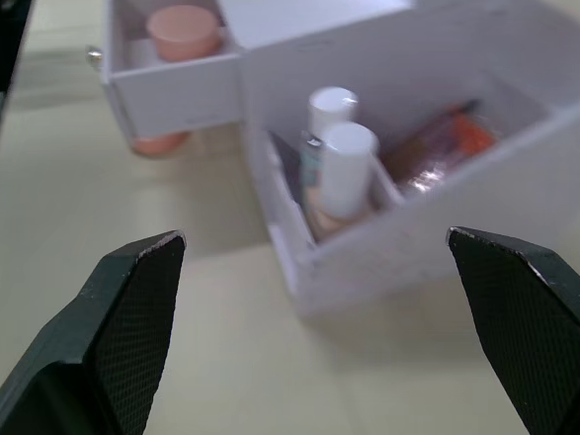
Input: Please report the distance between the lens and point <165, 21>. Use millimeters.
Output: 298 mm
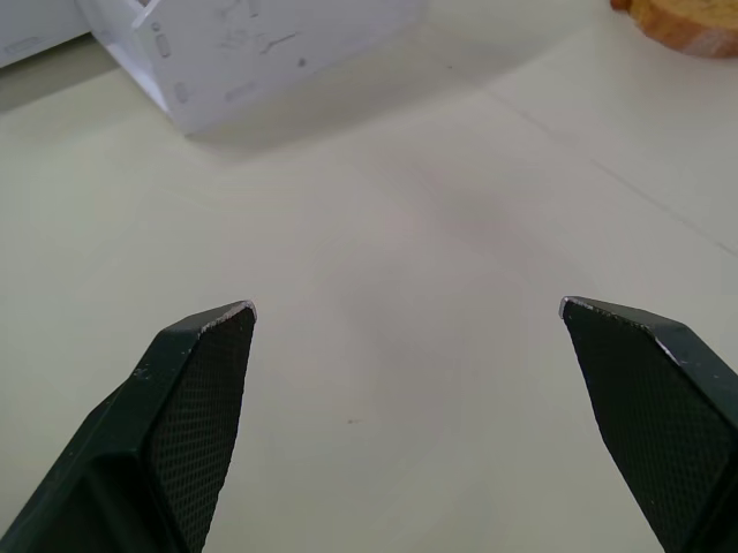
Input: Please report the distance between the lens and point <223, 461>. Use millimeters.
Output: 78 mm
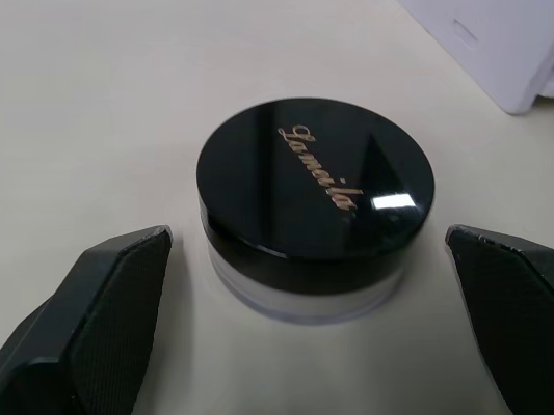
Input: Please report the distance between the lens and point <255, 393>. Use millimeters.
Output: 82 mm
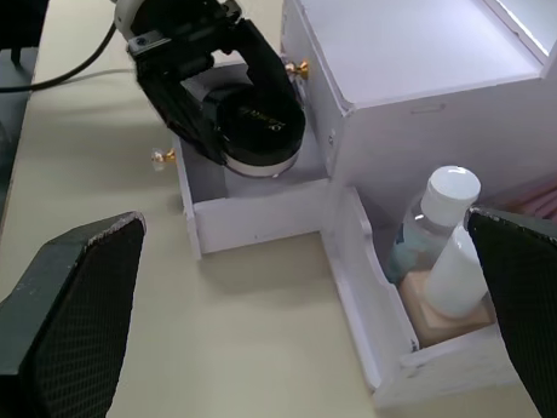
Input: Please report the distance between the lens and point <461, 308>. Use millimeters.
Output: 215 mm
